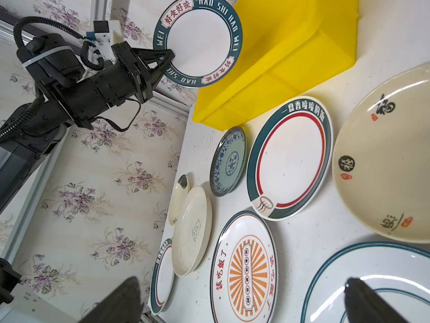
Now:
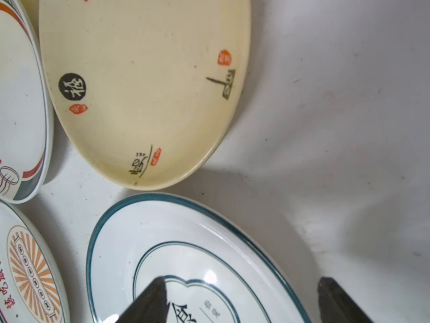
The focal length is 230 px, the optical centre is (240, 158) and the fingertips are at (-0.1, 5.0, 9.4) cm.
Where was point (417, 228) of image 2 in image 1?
out of view
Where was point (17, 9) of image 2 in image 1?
[324, 118]
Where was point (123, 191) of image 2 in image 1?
[369, 236]
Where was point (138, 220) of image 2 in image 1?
[376, 262]
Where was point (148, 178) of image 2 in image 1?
[399, 233]
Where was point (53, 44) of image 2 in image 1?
[344, 139]
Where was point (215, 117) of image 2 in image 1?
out of view
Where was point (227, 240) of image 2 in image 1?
out of view
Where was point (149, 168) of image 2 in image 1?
[399, 227]
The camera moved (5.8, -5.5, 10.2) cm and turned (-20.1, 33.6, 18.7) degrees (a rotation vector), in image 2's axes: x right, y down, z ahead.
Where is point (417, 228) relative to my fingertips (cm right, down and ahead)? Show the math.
Same point in image 1: out of view, so can't triangulate
Depth ≈ 9.4 cm
Right of the camera = (x - centre x) · depth / focal length = (417 - 240) · 9.4 / 230 = 7.2 cm
Down from the camera = (y - centre y) · depth / focal length = (228 - 158) · 9.4 / 230 = 2.9 cm
Offset = (right, down, depth) - fingertips = (7.2, 2.9, 9.4) - (-0.1, 5.0, 9.4) = (7.3, -2.1, 0.0) cm
Would the fingertips close on that exact spot? no
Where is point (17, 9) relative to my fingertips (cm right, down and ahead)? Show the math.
Same point in image 1: (324, 118)
Lens distortion: small
Without the rotation = (324, 118) rotated by (20.1, -33.6, -18.7) degrees = (153, 21)
Parallax in x = 153 - 17 = 136 px
Pixels from centre = 153 - 240 = -87 px
Depth = (focal length · move right - pixels from centre · move ahead) / parallax = (230 · 5.8 - (-87) · 10.2) / 136 = (1334 - (-887.4)) / 136 = 2221.4 / 136 = 16.3 cm
Right of the camera ≈ -15.9 cm
Down from the camera ≈ -10.0 cm
Offset = (right, down, depth) - fingertips = (-15.9, -10.0, 16.3) - (-0.1, 5.0, 9.4) = (-15.8, -15.0, 6.9) cm
Would the fingertips close on that exact spot? no
